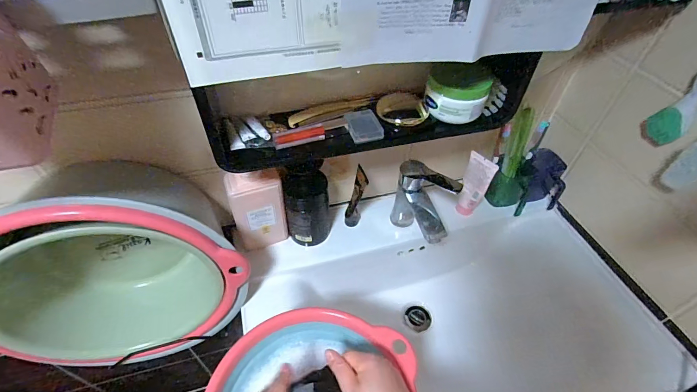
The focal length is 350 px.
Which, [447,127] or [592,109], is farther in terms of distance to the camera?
[592,109]

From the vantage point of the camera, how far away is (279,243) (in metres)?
0.705

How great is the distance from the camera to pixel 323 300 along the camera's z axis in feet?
2.510

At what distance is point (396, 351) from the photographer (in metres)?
0.486

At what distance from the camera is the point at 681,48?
532mm

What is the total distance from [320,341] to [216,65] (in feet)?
1.356

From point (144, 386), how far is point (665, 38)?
1.558 meters

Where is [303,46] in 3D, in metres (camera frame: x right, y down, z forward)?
(-0.045, -0.150, 0.350)

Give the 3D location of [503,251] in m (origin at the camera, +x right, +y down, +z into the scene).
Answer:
(0.364, 0.131, 0.828)

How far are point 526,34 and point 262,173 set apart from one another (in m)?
0.409

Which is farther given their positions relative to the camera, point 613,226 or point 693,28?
point 613,226

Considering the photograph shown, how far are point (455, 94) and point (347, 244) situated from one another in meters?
0.385

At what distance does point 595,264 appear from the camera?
2.322ft

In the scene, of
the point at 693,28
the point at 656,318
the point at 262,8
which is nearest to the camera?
the point at 262,8

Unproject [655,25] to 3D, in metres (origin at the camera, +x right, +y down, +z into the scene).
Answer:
(0.491, -0.273, 0.566)

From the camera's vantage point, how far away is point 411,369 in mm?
471

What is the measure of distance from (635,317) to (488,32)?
61.0cm

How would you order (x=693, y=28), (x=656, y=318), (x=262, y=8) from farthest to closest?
(x=656, y=318)
(x=693, y=28)
(x=262, y=8)

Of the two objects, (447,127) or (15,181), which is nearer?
(447,127)

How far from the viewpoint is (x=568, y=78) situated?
715mm

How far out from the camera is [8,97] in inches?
10.11

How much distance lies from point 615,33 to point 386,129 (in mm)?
465

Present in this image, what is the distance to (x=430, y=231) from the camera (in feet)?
2.079
